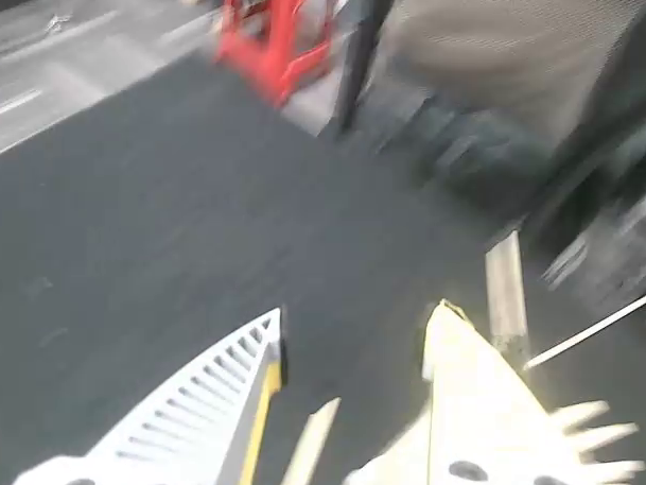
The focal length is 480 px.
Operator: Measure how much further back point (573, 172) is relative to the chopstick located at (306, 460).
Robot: by 14.8 inches
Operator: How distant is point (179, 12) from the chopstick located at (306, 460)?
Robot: I'd say 74.4 inches.
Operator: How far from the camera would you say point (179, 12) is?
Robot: Roughly 72.6 inches from the viewpoint.
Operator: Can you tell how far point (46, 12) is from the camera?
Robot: I'd estimate 66.6 inches.
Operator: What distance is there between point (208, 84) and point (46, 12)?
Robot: Roughly 60.0 inches.
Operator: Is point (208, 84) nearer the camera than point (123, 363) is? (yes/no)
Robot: No
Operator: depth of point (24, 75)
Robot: Depth: 59.2 inches.
